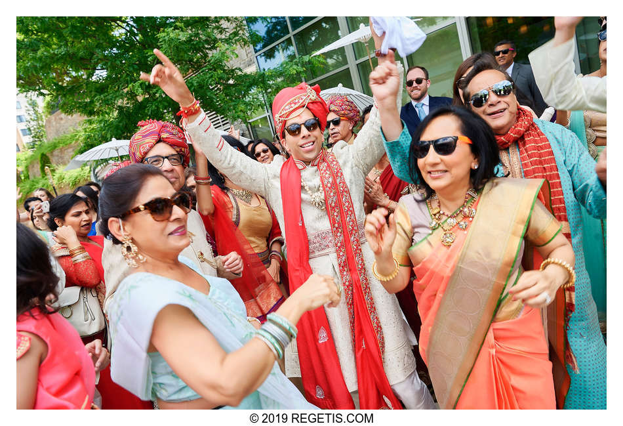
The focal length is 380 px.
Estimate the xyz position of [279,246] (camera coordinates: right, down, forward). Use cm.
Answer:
(-27, 28, 318)

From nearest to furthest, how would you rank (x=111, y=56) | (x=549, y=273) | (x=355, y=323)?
(x=549, y=273)
(x=355, y=323)
(x=111, y=56)

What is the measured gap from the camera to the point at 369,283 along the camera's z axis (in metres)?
2.27

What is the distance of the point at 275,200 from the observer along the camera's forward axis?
7.89 ft

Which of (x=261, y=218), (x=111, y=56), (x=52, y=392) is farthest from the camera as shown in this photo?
(x=111, y=56)

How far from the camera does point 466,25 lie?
5.55m

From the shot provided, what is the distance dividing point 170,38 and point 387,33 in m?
4.30

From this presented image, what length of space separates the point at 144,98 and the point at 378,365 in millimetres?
5582

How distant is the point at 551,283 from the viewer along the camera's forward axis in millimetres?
1527

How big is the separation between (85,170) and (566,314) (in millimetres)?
14494

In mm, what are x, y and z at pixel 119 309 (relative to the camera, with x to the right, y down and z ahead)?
(-664, 334, 1313)

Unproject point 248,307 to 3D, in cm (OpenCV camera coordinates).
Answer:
(-41, 62, 251)

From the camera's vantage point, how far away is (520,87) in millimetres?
3814

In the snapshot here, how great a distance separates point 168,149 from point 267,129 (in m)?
8.46

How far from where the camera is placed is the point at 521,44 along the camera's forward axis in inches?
193

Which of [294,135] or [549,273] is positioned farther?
[294,135]

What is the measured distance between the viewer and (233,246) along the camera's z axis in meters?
2.49

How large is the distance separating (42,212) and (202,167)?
313cm

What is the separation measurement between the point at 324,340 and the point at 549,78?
1.76 metres

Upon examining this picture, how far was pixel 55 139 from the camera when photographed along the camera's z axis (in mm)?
15414

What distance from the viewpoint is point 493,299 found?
1672mm

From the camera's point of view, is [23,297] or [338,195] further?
[338,195]

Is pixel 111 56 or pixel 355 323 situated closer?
pixel 355 323
